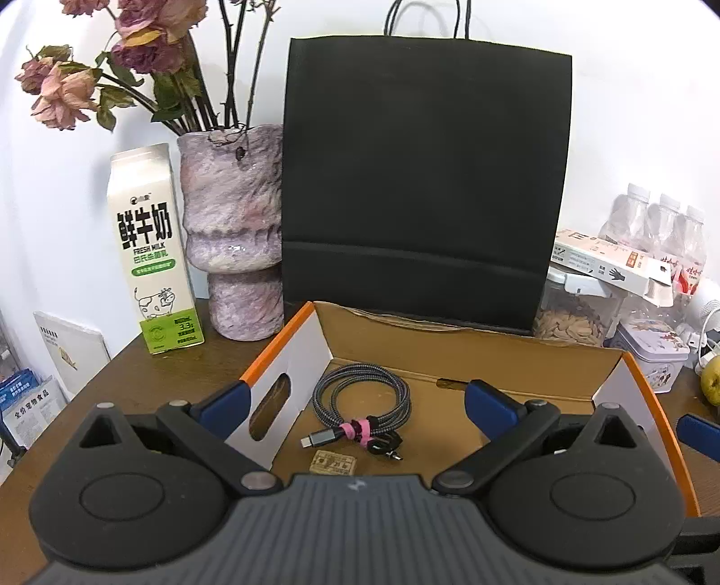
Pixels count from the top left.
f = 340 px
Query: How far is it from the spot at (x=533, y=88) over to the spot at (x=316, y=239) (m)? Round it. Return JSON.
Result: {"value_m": 0.24}
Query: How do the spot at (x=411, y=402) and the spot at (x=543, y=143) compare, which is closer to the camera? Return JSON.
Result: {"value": "spot at (x=543, y=143)"}
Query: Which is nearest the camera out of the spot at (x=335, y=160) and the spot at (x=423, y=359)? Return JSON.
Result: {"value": "spot at (x=335, y=160)"}
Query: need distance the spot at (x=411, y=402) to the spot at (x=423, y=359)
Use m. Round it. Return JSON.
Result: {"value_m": 0.05}
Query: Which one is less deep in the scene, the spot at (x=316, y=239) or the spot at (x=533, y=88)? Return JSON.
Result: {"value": "spot at (x=533, y=88)"}
